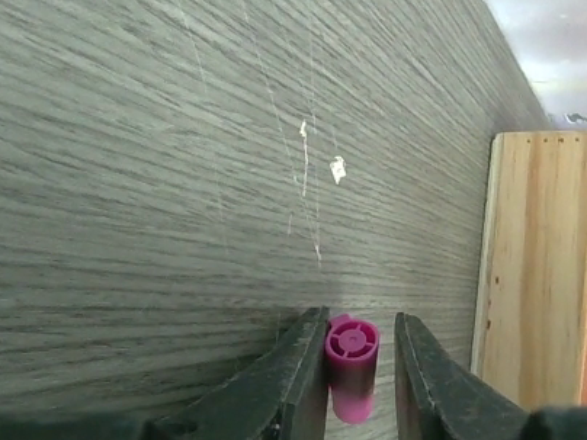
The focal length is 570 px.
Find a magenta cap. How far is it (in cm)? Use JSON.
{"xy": [352, 343], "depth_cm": 13.6}
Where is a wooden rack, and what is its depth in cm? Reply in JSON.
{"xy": [561, 215], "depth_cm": 26.6}
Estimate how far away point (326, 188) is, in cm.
15.1
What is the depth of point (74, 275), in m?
0.088
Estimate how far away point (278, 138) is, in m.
0.130
